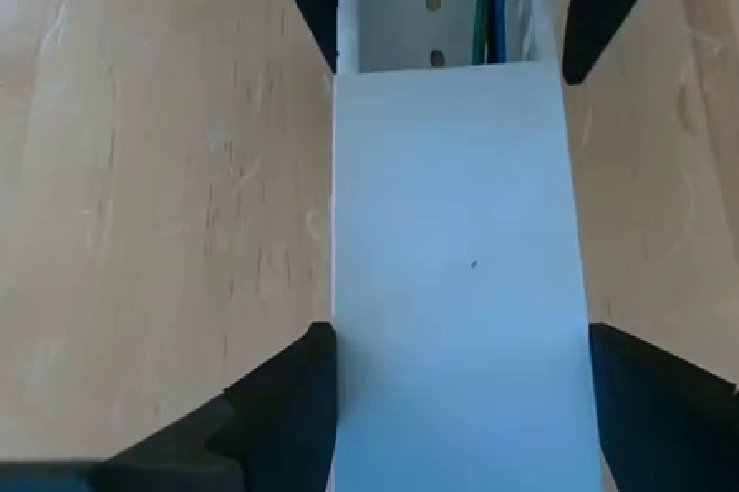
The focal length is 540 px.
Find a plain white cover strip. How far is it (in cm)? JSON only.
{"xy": [468, 474], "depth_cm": 9.4}
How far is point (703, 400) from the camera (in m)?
0.07
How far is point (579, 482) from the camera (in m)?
0.09
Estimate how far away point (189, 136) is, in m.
0.17
